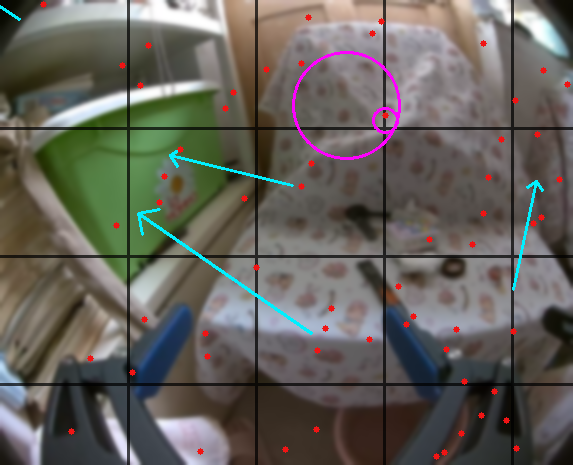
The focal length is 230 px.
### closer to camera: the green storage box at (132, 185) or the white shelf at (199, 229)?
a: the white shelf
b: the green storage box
b

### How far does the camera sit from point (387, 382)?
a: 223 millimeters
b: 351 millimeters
a

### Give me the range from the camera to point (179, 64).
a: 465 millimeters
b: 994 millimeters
a

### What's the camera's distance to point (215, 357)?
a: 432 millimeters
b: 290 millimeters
b

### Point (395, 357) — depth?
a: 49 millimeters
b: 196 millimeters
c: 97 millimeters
b

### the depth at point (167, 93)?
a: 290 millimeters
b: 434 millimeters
a

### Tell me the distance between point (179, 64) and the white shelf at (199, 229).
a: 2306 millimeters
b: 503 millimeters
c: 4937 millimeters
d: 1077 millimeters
b

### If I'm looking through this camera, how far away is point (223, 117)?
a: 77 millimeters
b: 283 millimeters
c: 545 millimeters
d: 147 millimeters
c

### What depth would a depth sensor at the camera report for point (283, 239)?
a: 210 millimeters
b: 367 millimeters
b

